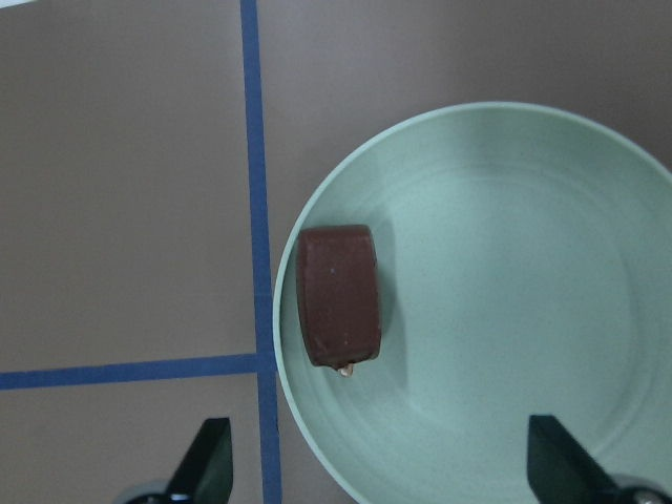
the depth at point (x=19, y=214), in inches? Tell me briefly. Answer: Point (x=19, y=214) appears at a camera distance of 11 inches.
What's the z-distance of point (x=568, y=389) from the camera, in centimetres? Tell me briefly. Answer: The camera sees point (x=568, y=389) at a depth of 22 centimetres.
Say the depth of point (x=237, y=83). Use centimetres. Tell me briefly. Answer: The estimated depth of point (x=237, y=83) from the camera is 28 centimetres.
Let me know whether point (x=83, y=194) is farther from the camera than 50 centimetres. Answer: No.
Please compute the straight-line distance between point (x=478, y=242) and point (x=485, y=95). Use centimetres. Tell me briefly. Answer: The distance from point (x=478, y=242) to point (x=485, y=95) is 8 centimetres.
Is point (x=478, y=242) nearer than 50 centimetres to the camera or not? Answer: Yes.
